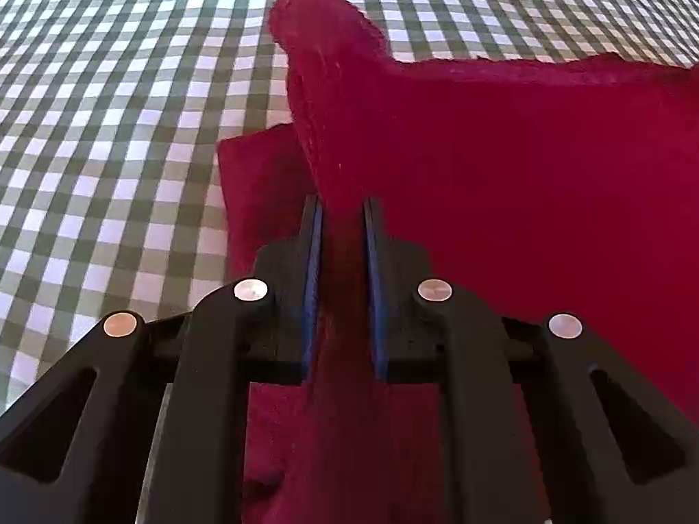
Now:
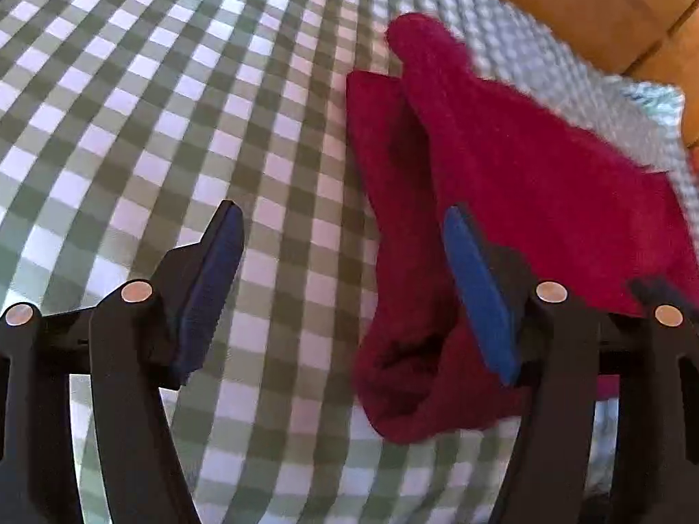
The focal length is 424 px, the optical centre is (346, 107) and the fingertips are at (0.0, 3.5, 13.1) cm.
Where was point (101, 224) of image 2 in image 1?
[6, 377]
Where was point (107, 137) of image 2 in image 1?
[8, 299]
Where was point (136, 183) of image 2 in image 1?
[28, 336]
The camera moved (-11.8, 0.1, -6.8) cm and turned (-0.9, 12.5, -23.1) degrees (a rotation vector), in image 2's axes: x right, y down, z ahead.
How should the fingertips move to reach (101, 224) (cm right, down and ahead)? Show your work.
In image 1: (6, 377)
Lens distortion: too large to triangulate
Depth ≈ 15.0 cm
Right of the camera ≈ -10.2 cm
Down from the camera ≈ 4.9 cm
Offset = (right, down, depth) - fingertips = (-10.2, 4.9, 15.0) - (0.0, 3.5, 13.1) = (-10.2, 1.4, 1.9) cm
Between the fingers? no
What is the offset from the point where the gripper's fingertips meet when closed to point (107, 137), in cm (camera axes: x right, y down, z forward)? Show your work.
In image 1: (8, 299)
Lens distortion: too large to triangulate
Depth ≈ 17.7 cm
Right of the camera ≈ -11.2 cm
Down from the camera ≈ 1.4 cm
Offset = (right, down, depth) - fingertips = (-11.2, 1.4, 17.7) - (0.0, 3.5, 13.1) = (-11.2, -2.1, 4.6) cm
Between the fingers? no
